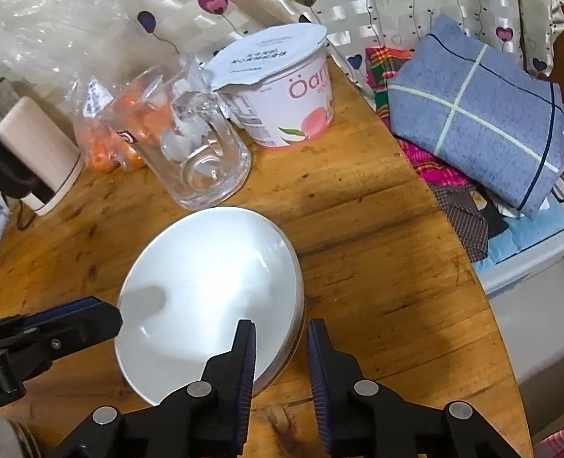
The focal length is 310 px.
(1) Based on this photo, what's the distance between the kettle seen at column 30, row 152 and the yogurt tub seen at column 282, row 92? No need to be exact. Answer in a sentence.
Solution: The segment joining the kettle seen at column 30, row 152 and the yogurt tub seen at column 282, row 92 has a length of 42 centimetres.
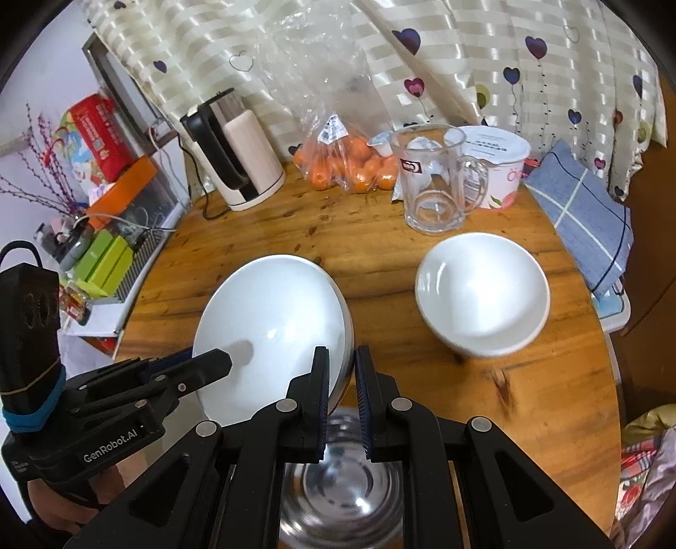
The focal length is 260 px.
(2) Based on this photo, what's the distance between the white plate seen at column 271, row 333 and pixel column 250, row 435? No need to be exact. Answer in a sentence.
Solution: The segment joining the white plate seen at column 271, row 333 and pixel column 250, row 435 has a length of 11 centimetres.
